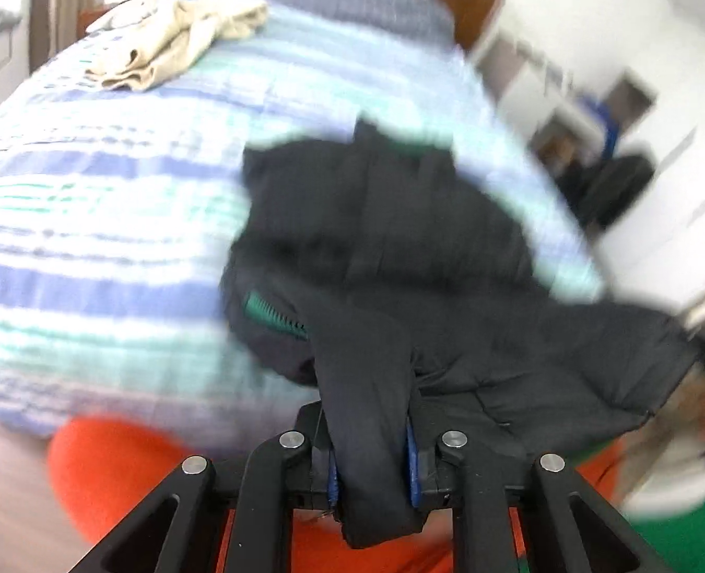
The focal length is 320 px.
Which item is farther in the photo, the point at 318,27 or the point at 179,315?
the point at 318,27

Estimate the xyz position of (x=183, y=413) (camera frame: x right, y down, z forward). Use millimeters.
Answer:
(-152, 110, 241)

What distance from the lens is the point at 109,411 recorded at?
215 mm

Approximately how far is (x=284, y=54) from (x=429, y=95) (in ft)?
1.379

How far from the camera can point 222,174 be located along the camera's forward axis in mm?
374

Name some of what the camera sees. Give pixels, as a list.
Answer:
- bed (85, 221)
- cream cloth (179, 43)

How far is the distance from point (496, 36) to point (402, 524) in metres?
2.433

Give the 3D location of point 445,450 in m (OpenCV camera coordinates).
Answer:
(0.022, 0.038, 0.066)

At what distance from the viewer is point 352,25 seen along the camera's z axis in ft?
3.244

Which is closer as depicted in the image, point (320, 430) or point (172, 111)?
point (320, 430)

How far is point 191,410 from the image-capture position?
24.4cm

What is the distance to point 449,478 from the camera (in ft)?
0.203

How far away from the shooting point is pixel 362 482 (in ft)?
0.231

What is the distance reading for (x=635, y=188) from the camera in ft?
4.597

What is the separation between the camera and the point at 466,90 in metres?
0.968

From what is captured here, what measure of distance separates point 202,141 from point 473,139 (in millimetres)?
640

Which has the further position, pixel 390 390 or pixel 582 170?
pixel 582 170

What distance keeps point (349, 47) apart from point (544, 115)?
1.517 m
